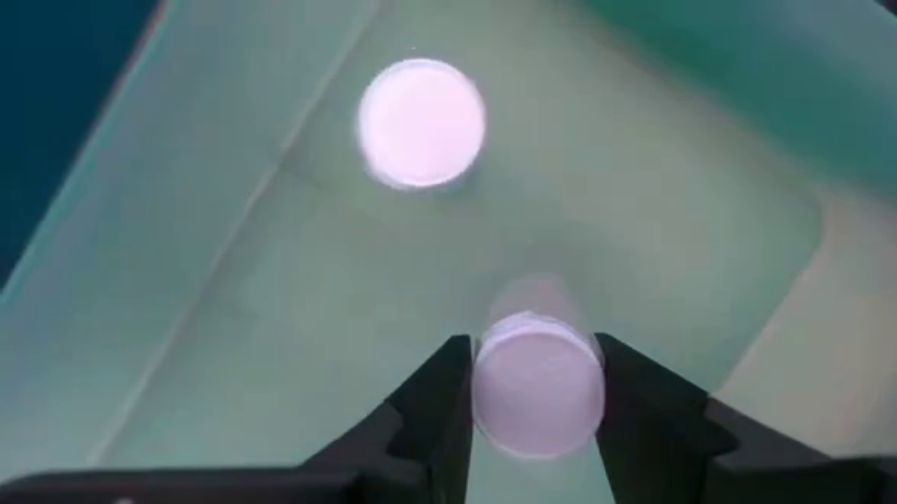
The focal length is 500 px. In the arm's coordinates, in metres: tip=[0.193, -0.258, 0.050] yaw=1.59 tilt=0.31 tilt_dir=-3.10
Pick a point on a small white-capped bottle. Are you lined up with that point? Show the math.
Small white-capped bottle: pixel (534, 382)
Going straight down, the gripper lands at: (536, 361)
Offset right in the image ≈ -0.002 m
Offset up in the image ≈ 0.000 m
Image right, in the arm's axes = (cos(yaw), sin(yaw)) = (cos(1.59), sin(1.59)) = (-0.019, 1.000)
Image up, in the arm's axes = (-sin(yaw), cos(yaw)) = (-1.000, -0.019)
Move = offset right × image right + offset up × image up = -0.002 × (-0.019, 1.000) + 0.000 × (-1.000, -0.019) = (0.000, -0.002) m
New position = tip + move = (0.193, -0.258) + (0.000, -0.002) = (0.193, -0.260) m
Distance to move = √(0.000² + (-0.002)²) = 0.002 m
Lined up (within 0.02 m)? 0.002 < 0.02, so yes
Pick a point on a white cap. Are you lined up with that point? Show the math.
White cap: pixel (488, 402)
Going straight down, the gripper lands at: (536, 361)
Offset right in the image ≈ -0.011 m
Offset up in the image ≈ -0.005 m
Image right, in the arm's axes = (cos(yaw), sin(yaw)) = (cos(1.59), sin(1.59)) = (-0.019, 1.000)
Image up, in the arm's axes = (-sin(yaw), cos(yaw)) = (-1.000, -0.019)
Move = offset right × image right + offset up × image up = -0.011 × (-0.019, 1.000) + (-0.005) × (-1.000, -0.019) = (0.005, -0.011) m
New position = tip + move = (0.193, -0.258) + (0.005, -0.011) = (0.198, -0.269) m
Distance to move = √(0.005² + (-0.011)²) = 0.012 m
Lined up (within 0.02 m)? 0.012 < 0.02, so yes
